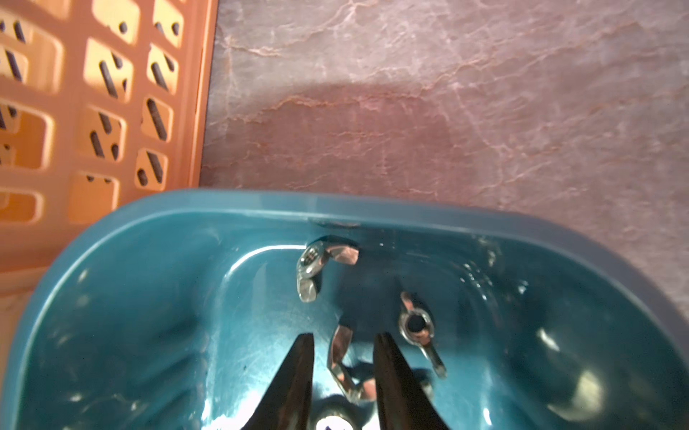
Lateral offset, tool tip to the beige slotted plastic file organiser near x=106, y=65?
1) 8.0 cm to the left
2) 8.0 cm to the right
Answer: 1
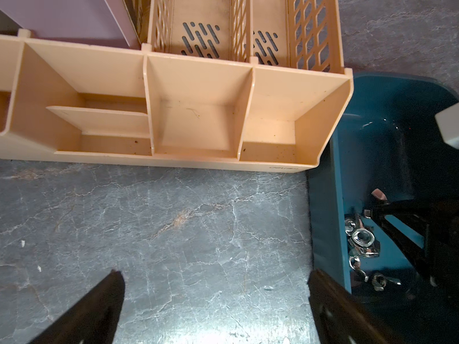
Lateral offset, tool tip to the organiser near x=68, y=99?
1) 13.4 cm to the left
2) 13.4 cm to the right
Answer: 1
